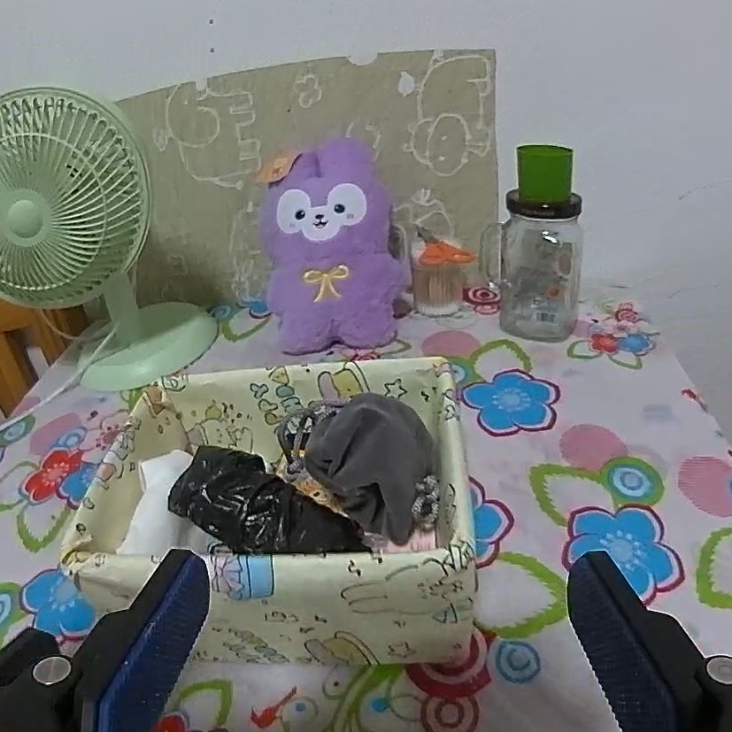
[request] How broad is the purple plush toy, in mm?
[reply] 124 mm
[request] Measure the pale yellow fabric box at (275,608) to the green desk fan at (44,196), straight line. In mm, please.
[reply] 377 mm
